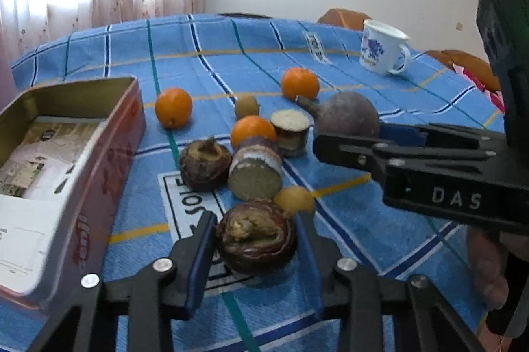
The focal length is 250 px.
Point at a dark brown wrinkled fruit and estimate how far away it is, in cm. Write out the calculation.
Pixel: (256, 235)
Opposite edges: (217, 247), (294, 228)
Apparent size = sqrt((294 - 217)^2 + (247 - 228)^2) = 79 px
Actual size: about 3.6 cm
Distance from the camera = focal length * actual size / apparent size = 250 * 3.6 / 79 = 11.4 cm
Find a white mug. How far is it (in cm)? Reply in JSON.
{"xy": [385, 48], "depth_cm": 40.7}
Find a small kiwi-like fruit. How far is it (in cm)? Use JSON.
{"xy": [247, 105], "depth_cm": 23.1}
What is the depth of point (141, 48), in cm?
35.9
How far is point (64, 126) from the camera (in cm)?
20.3
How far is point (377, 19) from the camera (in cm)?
206.6
